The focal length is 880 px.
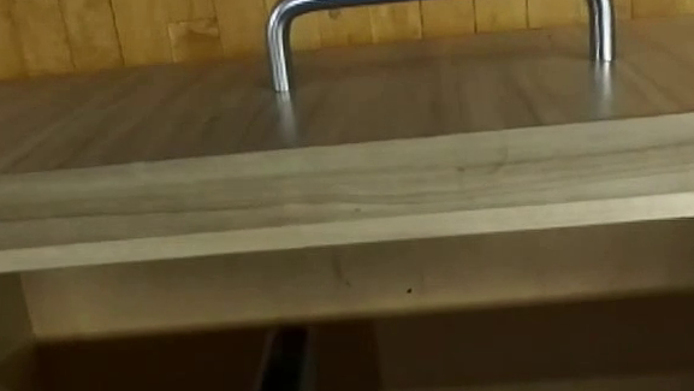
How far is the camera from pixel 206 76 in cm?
31.5

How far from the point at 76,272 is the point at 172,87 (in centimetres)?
9.3

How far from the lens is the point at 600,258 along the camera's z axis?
1.088ft

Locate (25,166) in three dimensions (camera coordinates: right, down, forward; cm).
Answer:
(-8.1, -0.7, 22.8)

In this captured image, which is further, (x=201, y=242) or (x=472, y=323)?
(x=472, y=323)

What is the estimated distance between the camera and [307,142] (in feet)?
0.733

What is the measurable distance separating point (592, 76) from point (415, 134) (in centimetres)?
7.5

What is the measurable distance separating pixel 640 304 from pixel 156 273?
0.188 meters

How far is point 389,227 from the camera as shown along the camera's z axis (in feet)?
0.740

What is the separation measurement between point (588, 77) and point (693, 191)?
0.060 m

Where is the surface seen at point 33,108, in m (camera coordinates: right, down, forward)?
(-0.100, -0.027, 0.289)

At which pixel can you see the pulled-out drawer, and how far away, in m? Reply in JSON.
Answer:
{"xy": [378, 176], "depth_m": 0.221}

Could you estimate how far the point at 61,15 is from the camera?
1016 millimetres

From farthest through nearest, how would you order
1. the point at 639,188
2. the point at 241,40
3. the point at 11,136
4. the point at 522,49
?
1. the point at 241,40
2. the point at 522,49
3. the point at 11,136
4. the point at 639,188

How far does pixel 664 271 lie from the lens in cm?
33.1

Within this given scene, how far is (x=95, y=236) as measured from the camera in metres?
0.226

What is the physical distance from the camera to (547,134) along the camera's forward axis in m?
0.217

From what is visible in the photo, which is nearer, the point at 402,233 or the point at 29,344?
the point at 402,233
